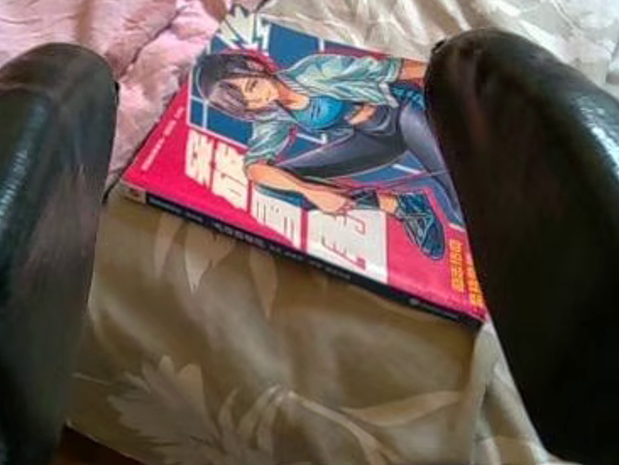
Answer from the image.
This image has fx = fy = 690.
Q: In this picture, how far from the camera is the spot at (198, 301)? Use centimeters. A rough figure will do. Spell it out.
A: Thirty-six centimetres.
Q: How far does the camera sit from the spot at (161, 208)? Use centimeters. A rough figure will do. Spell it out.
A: Thirty-seven centimetres.
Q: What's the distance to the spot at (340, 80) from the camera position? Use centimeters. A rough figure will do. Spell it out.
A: Forty-two centimetres.
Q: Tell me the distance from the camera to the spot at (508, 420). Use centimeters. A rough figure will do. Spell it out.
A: Thirty-four centimetres.
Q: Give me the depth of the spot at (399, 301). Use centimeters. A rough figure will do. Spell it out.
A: Thirty-five centimetres.
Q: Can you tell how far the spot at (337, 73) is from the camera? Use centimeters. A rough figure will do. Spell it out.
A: Forty-two centimetres.
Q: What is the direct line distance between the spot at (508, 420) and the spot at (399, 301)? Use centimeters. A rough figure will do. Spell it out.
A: Eight centimetres.
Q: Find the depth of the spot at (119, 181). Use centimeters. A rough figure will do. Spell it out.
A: Thirty-eight centimetres.
